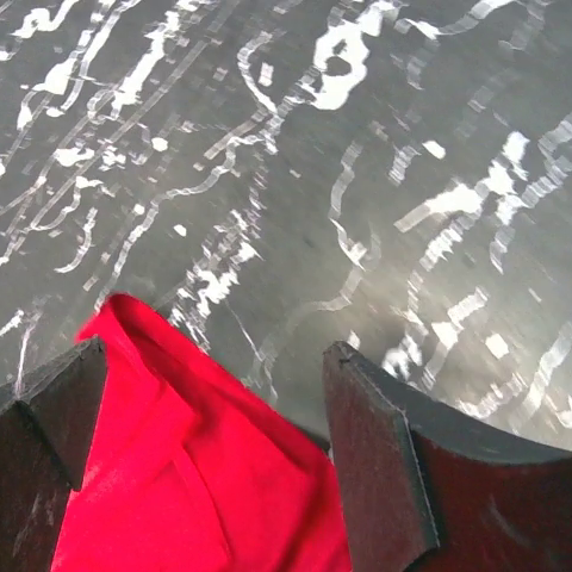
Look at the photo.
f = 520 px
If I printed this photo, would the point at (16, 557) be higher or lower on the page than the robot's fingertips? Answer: In the photo, the point at (16, 557) appears lower than the robot's fingertips.
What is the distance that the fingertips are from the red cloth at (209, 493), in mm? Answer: 115 millimeters away.
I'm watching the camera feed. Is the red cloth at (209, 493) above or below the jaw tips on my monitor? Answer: In the 2D image, the red cloth at (209, 493) is below the jaw tips.
